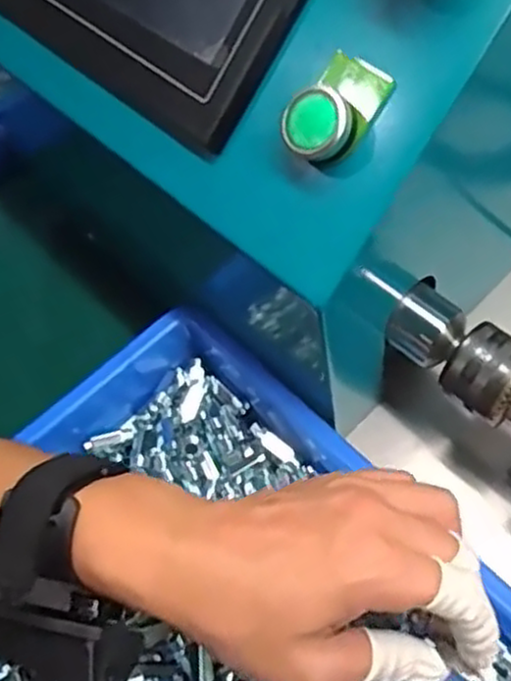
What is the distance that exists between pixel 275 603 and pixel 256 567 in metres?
0.015

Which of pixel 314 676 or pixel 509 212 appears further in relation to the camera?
pixel 509 212

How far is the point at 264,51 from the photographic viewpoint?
12.36 inches

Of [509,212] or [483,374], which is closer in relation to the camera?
[483,374]

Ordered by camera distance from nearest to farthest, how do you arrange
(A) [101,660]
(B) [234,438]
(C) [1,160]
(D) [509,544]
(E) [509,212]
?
(A) [101,660], (D) [509,544], (B) [234,438], (E) [509,212], (C) [1,160]

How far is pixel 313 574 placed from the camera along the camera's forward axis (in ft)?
0.884

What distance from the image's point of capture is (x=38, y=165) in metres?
0.598

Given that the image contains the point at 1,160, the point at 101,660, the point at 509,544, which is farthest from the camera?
the point at 1,160

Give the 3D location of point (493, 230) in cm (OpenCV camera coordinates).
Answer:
(16.8, -7.8, 50.2)

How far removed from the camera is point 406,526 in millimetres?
285

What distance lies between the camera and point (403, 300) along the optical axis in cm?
35.6

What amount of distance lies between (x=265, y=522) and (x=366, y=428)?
0.142m

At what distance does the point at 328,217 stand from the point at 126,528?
0.148 metres

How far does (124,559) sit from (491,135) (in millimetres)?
376

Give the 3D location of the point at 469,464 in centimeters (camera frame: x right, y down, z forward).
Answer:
(12.1, 6.9, 40.7)

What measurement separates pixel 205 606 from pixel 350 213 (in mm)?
161

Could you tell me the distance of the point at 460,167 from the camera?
49.8cm

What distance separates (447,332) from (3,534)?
0.702 ft

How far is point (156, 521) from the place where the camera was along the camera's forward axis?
297 millimetres

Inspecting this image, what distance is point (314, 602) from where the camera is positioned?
26.7 cm

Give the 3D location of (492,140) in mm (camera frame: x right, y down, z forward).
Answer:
(167, -140, 499)

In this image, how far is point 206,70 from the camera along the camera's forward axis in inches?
12.68

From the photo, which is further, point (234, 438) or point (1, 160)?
point (1, 160)
